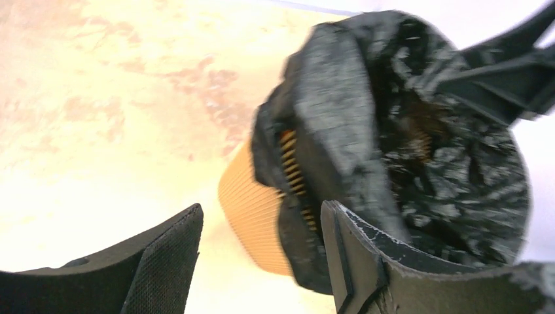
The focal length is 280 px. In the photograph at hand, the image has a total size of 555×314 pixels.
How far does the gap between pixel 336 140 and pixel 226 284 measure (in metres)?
0.321

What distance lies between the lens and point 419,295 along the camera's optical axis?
5.1 cm

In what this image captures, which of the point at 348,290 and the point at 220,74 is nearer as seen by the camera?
the point at 348,290

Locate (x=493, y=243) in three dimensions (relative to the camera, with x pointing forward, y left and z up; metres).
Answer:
(0.265, -0.201, -0.080)

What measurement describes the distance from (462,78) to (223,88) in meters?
0.377

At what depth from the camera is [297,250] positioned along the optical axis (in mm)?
218

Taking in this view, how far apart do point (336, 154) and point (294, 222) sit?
0.068 metres

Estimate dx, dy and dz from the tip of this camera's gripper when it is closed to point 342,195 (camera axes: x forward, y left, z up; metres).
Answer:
(0.029, -0.046, 0.002)

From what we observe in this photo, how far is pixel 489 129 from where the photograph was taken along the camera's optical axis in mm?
307

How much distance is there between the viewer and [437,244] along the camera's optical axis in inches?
11.52

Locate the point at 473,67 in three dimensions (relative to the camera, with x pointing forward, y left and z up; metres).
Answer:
(0.306, -0.211, 0.102)

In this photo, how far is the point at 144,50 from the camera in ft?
1.539

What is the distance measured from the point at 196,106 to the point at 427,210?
1.261 feet

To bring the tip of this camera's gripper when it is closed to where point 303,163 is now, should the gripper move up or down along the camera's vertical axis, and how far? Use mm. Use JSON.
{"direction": "up", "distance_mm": 22}

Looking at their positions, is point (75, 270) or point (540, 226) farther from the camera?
point (540, 226)

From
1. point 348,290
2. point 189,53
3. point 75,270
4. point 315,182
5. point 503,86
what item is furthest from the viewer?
point 189,53

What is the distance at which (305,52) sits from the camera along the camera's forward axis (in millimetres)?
203

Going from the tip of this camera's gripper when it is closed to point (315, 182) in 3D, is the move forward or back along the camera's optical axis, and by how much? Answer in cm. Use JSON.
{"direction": "forward", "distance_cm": 4.6}

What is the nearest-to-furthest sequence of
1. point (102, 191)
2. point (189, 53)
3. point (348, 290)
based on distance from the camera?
point (348, 290), point (102, 191), point (189, 53)

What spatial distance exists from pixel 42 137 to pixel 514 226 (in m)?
0.553

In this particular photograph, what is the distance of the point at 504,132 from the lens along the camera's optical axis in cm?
30.0

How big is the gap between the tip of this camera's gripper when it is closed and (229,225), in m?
0.309

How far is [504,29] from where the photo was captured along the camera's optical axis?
621 mm

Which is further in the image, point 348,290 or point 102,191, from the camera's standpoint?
point 102,191

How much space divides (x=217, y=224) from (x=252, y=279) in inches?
3.90

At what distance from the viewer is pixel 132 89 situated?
1.436 ft

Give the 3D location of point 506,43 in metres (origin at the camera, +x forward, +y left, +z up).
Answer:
(0.296, -0.240, 0.124)
